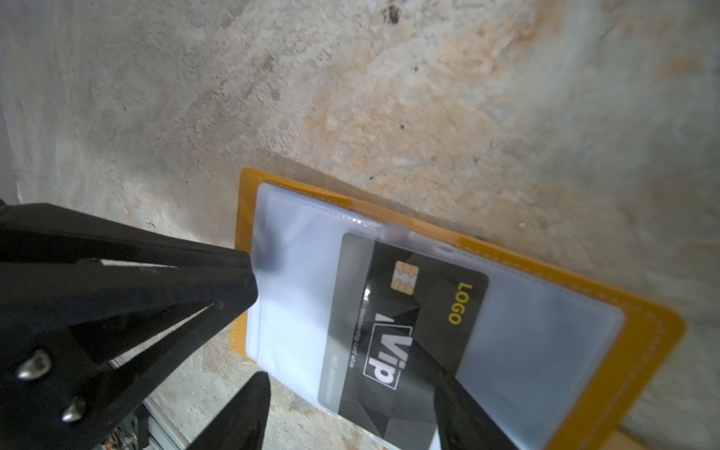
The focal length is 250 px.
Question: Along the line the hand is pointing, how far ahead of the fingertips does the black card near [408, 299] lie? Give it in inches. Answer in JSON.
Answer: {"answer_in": 0.7}

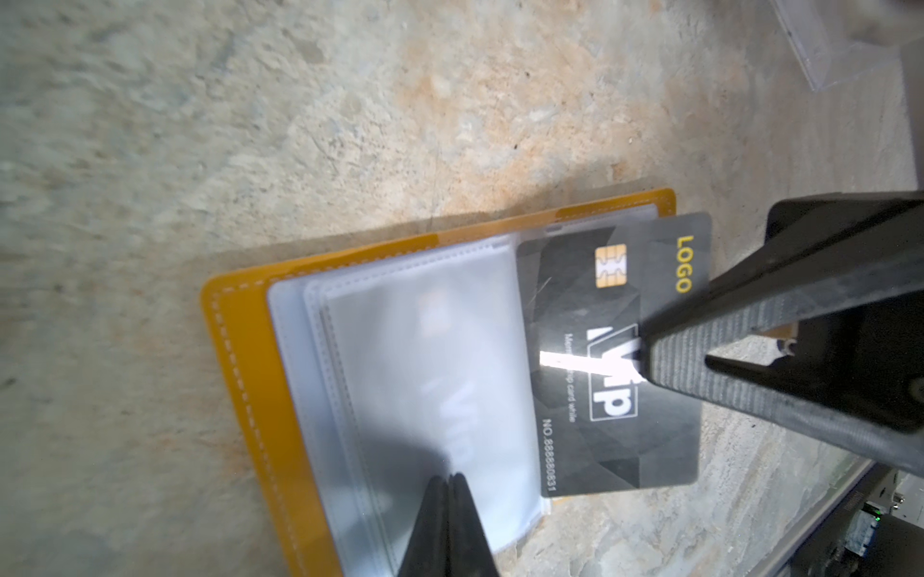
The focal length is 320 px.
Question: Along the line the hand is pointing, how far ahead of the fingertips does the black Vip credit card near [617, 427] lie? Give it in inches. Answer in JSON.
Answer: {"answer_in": 0.6}

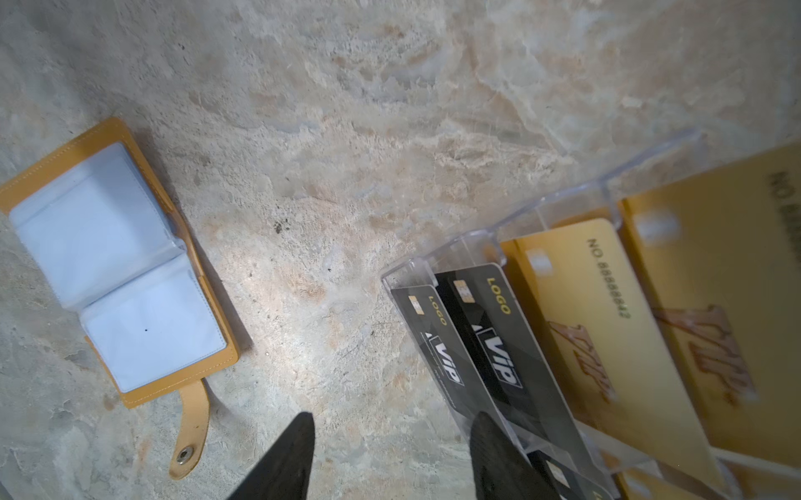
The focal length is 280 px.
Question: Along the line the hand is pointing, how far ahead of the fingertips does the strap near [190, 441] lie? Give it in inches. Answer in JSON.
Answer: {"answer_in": 2.4}

